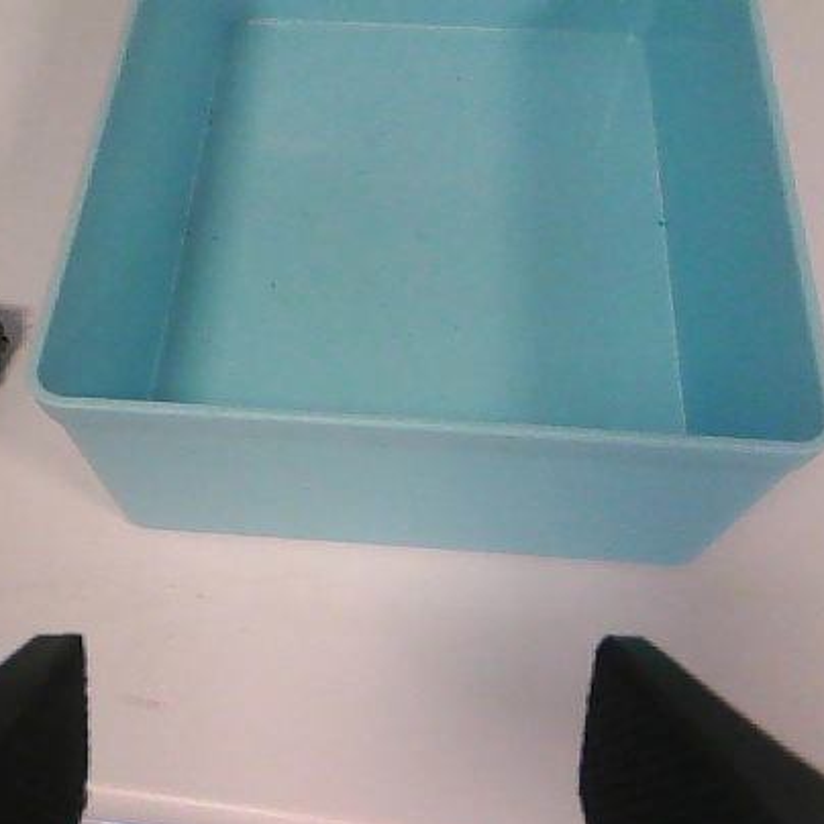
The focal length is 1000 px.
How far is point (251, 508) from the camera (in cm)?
36.2
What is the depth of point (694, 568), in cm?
38.2
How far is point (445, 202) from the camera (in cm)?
46.4
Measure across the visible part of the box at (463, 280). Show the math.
Physical span ≈ 23.4 cm
Opposite edges: (60, 280), (808, 280)
Span in pixels = 808 − 60 = 748 px
